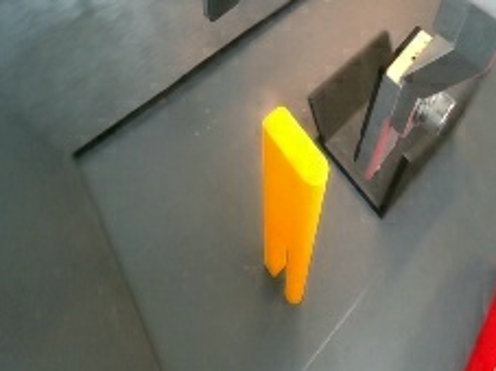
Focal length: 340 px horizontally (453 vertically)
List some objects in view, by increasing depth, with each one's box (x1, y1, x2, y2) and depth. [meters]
yellow plastic block: [262, 107, 330, 303]; 0.169 m
black plastic holder: [308, 28, 439, 216]; 0.356 m

